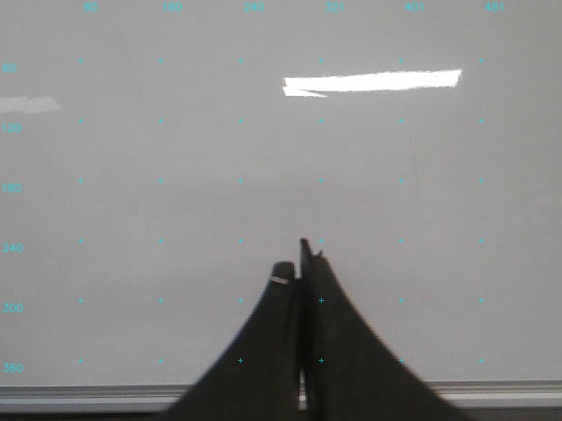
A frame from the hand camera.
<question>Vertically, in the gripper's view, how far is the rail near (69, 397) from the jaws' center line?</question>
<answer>220 mm down</answer>
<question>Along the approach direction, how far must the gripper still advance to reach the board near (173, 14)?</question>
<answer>260 mm</answer>
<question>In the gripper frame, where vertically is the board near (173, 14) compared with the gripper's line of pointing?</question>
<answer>40 mm up</answer>
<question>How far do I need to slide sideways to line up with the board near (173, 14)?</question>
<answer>86 mm to the left</answer>
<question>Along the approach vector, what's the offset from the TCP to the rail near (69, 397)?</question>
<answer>189 mm</answer>
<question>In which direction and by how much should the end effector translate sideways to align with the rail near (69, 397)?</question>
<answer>166 mm to the left</answer>
